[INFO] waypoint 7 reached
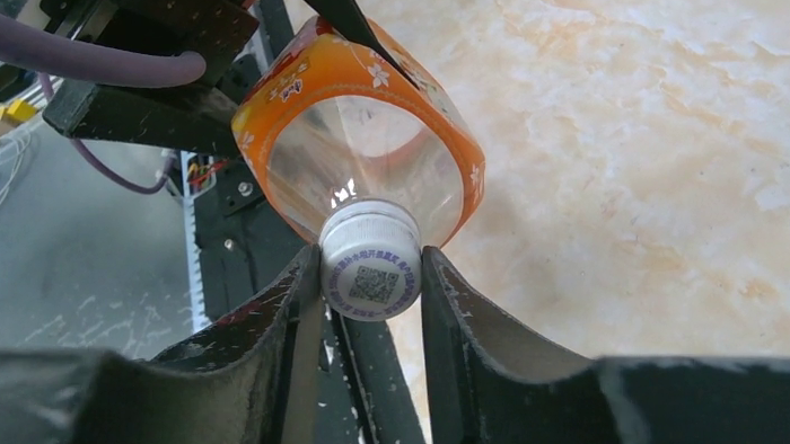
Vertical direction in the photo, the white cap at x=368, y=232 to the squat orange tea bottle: up.
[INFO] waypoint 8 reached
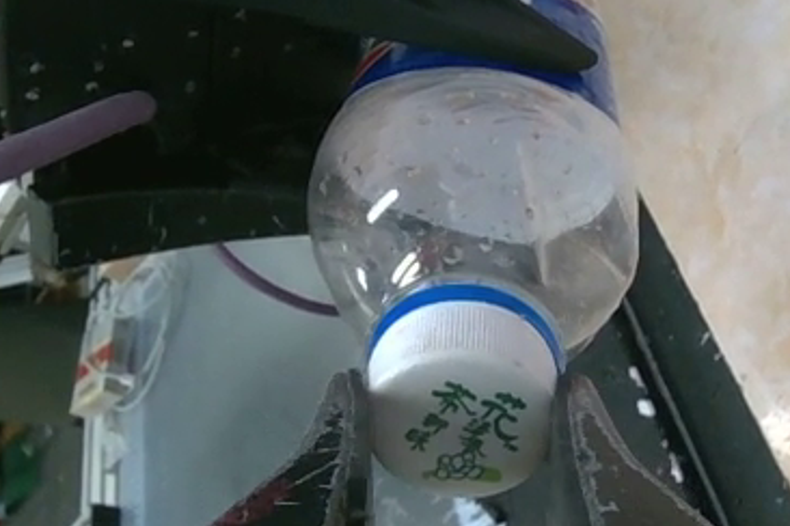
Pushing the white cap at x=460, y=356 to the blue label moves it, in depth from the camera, farther
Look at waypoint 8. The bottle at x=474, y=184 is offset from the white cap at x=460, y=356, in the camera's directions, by 0 millimetres right, 28 millimetres up and 50 millimetres forward.
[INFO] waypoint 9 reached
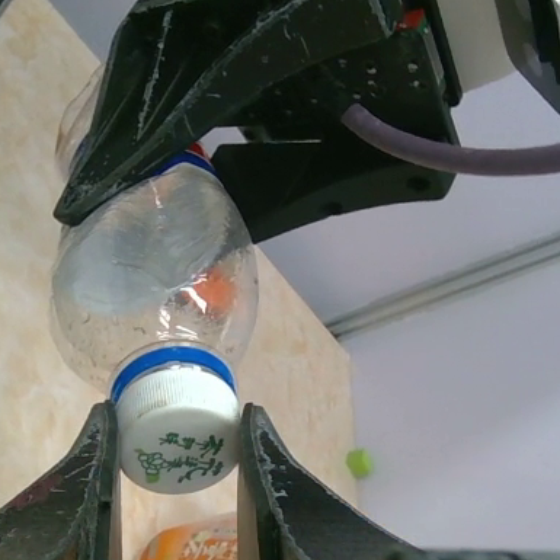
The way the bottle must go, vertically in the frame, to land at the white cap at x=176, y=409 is down.
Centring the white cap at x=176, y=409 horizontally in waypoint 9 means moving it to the right.
